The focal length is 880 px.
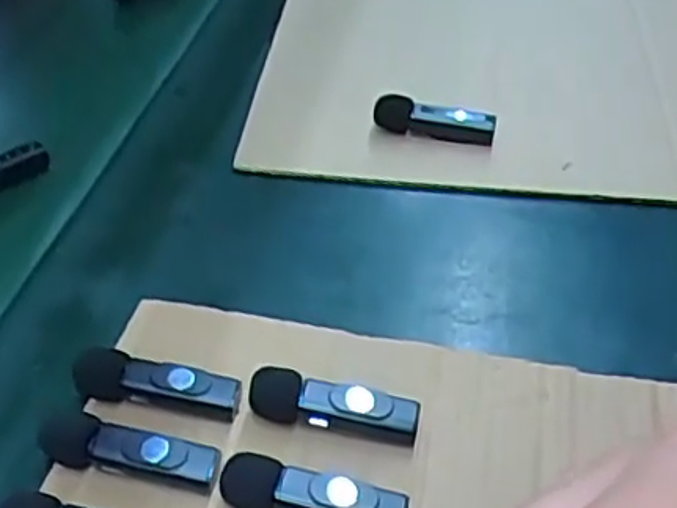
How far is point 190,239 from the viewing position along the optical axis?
41.3cm

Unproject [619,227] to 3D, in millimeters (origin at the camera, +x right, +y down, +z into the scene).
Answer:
(136, -13, 432)

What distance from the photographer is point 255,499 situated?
11.94 inches

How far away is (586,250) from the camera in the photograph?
0.420 metres

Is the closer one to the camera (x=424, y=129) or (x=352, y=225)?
(x=352, y=225)

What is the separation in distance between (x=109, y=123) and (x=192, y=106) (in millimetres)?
51

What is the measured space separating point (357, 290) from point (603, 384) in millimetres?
112

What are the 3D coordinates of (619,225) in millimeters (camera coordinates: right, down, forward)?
(137, -14, 433)

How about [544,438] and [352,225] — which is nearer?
[544,438]

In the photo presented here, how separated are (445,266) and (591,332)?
2.83 inches

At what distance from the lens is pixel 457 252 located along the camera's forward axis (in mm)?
417

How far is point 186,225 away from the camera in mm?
421

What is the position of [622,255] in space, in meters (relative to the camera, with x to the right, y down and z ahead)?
(0.133, 0.001, 0.418)

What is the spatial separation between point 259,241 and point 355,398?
110 millimetres

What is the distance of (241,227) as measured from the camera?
1.379 feet

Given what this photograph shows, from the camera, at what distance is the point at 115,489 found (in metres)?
0.318

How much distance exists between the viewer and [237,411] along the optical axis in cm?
33.3

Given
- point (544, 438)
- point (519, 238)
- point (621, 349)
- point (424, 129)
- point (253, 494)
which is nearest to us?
point (253, 494)

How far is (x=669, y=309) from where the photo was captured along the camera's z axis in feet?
1.288

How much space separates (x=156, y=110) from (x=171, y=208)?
9.7cm

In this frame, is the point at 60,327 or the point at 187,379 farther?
the point at 60,327

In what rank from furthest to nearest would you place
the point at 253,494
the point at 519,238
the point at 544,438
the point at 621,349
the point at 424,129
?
the point at 424,129
the point at 519,238
the point at 621,349
the point at 544,438
the point at 253,494

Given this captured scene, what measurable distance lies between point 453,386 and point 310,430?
0.206 feet
